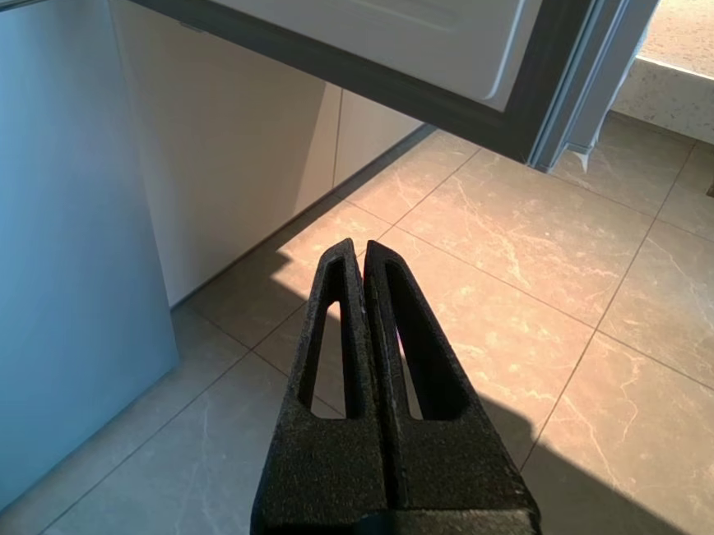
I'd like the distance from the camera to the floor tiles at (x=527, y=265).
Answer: Approx. 1.51 meters
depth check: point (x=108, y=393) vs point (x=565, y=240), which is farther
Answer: Point (x=565, y=240)
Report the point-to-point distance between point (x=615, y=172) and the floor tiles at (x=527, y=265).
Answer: Approx. 0.67 meters
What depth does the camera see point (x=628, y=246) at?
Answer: Approx. 1.63 meters
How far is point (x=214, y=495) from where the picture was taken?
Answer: Approx. 0.94 meters
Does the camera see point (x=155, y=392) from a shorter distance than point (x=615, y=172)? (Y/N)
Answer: Y
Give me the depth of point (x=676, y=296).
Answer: Approx. 1.50 meters
